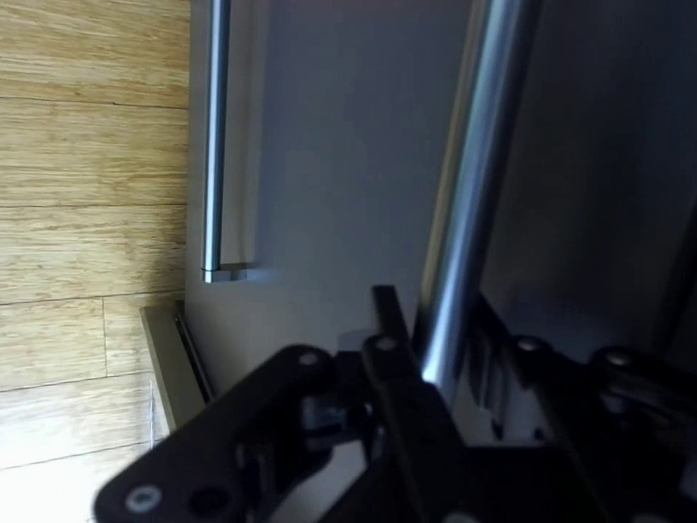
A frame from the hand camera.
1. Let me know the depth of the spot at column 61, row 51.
Roughly 63.9 cm.
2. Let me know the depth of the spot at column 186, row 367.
Roughly 62.8 cm.
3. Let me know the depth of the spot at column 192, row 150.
Roughly 63.1 cm.
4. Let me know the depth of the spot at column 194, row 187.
Roughly 62.3 cm.
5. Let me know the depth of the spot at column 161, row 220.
Roughly 76.6 cm.
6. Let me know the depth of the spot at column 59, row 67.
Roughly 64.4 cm.
